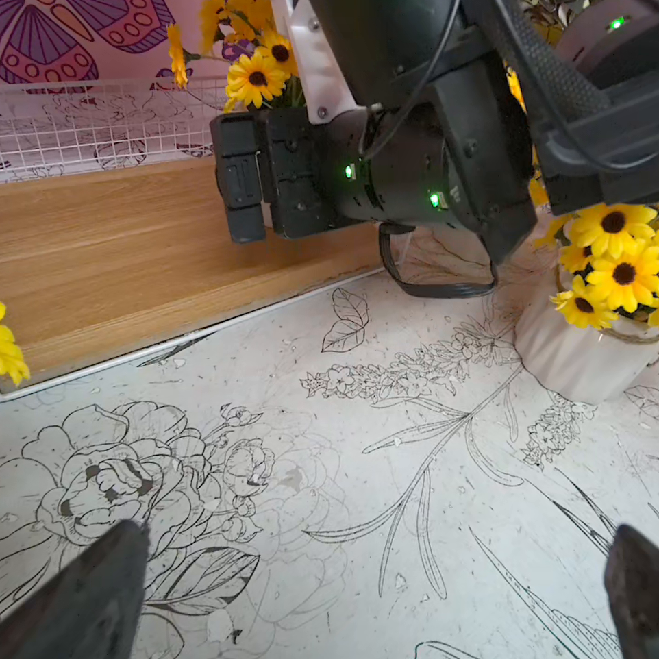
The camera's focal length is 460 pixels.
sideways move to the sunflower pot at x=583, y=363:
14 centimetres to the right
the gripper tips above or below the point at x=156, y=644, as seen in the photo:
above
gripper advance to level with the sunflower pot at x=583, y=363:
20 centimetres
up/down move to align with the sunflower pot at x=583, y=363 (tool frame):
10 centimetres down
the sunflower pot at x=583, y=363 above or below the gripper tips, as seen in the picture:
above
